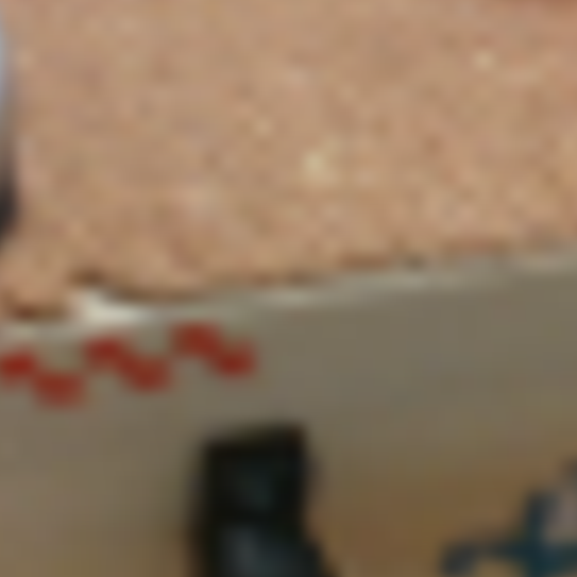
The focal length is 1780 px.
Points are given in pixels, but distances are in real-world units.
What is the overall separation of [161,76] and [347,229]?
5.0 centimetres

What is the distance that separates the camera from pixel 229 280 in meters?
0.313

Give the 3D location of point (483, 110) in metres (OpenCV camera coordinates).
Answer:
(0.038, -0.035, 0.347)

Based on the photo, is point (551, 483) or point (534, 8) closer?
point (534, 8)

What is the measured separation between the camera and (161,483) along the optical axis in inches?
13.93

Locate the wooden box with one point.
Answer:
(330, 551)

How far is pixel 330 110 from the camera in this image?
34.2 cm

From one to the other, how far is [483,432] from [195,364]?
0.080 m

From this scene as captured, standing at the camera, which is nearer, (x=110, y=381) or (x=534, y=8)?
(x=110, y=381)

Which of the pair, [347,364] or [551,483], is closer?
[347,364]

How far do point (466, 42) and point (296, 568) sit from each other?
111 mm

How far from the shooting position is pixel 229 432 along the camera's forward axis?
34.6cm

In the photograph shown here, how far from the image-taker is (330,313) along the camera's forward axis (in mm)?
325

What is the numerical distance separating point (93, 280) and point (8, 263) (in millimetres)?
15

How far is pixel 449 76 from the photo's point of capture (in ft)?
1.157

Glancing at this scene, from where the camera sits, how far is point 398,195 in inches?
13.01

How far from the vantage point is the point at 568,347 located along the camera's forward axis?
0.360 m

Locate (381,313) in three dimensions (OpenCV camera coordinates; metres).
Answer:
(0.017, 0.005, 0.330)
